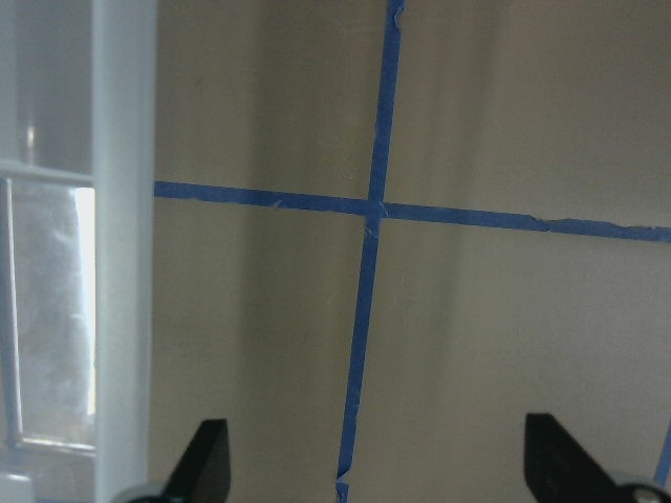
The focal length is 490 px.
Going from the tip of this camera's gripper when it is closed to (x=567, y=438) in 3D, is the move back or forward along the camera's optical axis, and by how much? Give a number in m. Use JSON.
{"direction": "back", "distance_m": 0.034}

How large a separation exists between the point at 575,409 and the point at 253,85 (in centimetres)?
31.1

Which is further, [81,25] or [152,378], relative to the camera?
[152,378]

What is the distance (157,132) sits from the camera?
298 millimetres

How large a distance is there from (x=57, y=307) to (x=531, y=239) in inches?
12.40

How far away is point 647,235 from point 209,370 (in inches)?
12.05

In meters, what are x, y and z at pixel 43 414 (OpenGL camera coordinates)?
(-0.206, -0.114, -0.340)

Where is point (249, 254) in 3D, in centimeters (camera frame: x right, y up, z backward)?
(-5.8, -0.2, -31.7)

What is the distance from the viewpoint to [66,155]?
30.0 centimetres

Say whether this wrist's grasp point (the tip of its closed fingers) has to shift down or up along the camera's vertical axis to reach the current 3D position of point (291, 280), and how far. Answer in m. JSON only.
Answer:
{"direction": "up", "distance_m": 0.039}

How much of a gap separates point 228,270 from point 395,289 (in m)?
0.111

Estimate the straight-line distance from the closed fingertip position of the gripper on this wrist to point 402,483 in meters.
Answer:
0.232

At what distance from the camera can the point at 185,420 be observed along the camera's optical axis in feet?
1.128

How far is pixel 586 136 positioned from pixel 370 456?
10.28 inches

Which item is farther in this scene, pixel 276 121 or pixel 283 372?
pixel 283 372

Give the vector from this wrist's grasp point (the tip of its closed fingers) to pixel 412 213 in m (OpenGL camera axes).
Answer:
(0.036, 0.082, -0.153)

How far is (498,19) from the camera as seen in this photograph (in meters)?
0.287

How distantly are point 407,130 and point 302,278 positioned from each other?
0.115 m

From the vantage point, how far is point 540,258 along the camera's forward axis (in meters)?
0.321

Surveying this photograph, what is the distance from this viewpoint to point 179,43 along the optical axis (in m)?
0.286

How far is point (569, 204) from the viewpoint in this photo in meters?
0.313

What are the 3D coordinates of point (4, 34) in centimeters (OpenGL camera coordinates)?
(-19.5, 12.7, -28.3)

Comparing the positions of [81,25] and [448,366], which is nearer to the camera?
[81,25]

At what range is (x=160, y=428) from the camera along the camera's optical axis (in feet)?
1.132

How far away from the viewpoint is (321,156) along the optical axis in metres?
0.303
